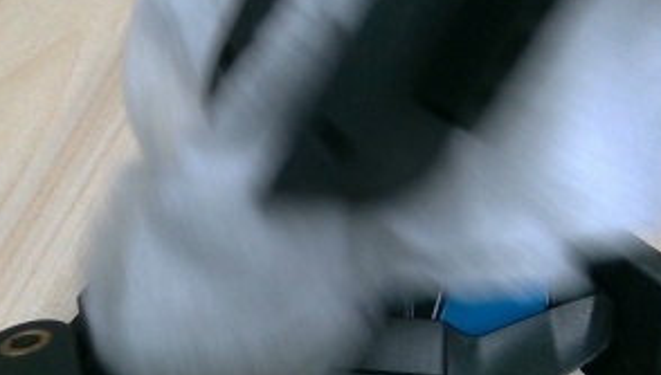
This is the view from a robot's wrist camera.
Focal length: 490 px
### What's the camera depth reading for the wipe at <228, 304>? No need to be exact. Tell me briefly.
Roughly 50 mm.

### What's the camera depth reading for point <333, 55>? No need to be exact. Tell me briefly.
Roughly 47 mm.

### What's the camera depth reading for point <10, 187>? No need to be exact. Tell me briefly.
Roughly 118 mm.

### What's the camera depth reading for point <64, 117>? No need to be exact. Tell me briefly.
Roughly 127 mm.

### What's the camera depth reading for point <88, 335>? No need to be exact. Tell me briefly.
Roughly 64 mm.

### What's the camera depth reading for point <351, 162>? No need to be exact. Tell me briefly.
Roughly 49 mm.

